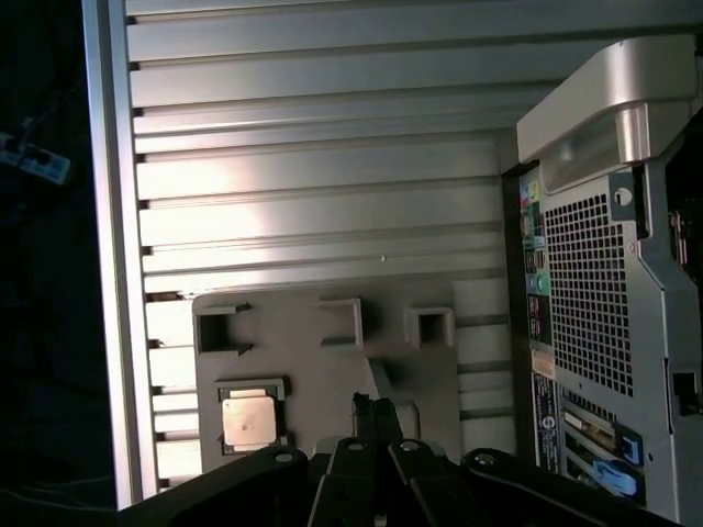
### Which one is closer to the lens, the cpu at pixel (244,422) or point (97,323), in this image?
cpu at pixel (244,422)

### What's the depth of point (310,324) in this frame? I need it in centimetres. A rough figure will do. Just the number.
36

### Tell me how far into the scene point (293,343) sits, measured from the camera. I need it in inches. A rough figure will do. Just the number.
14

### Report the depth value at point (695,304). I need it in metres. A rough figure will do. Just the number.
0.20

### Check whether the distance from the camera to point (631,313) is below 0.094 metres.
No

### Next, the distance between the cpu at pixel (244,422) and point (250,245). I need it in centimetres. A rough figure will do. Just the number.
14

